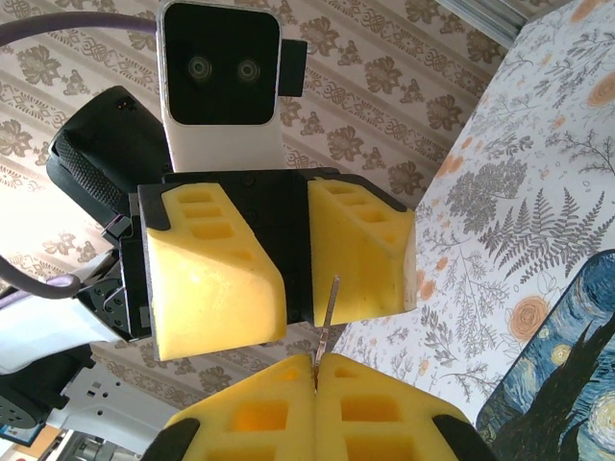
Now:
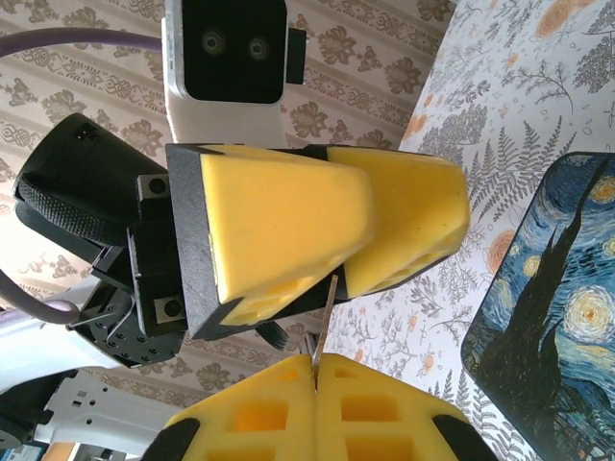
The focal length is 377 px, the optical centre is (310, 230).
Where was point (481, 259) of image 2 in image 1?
[503, 319]
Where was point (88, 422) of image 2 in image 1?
[99, 413]
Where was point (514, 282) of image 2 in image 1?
[540, 366]
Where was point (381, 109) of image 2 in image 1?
[417, 142]
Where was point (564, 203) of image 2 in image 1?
[602, 299]
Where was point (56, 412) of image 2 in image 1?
[71, 399]
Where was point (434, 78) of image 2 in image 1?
[476, 121]
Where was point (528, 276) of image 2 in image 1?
[556, 364]
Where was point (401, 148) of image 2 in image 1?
[431, 185]
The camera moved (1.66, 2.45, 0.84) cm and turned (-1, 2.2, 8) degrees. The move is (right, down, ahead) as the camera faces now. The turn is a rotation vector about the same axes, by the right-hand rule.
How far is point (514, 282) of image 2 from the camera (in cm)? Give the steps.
In image 1: (540, 366)
Lens distortion: small
Corrected for the turn = (540, 366) rotated by (1, -2.2, -8) degrees = (535, 324)
Shift in y = 324 - 282 = 42 px
Pixels from centre = 324 - 230 = 94 px
Depth = (focal length * move down - pixels from centre * move ahead) / shift = (377 * 2.45 - 94 * 0.84) / 42 = (923.65 - 78.96) / 42 = 844.69 / 42 = 20.1 cm
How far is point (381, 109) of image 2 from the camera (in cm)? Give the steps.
In image 1: (417, 142)
Lens distortion: small
Corrected for the turn = (417, 142) rotated by (1, -2.2, -8) degrees = (388, 123)
Shift in y = 123 - 109 = 14 px
Pixels from centre = 123 - 230 = -107 px
Depth = (focal length * move down - pixels from centre * move ahead) / shift = (377 * 2.45 - (-107) * 0.84) / 14 = (923.65 - (-89.88)) / 14 = 1013.53 / 14 = 72.4 cm
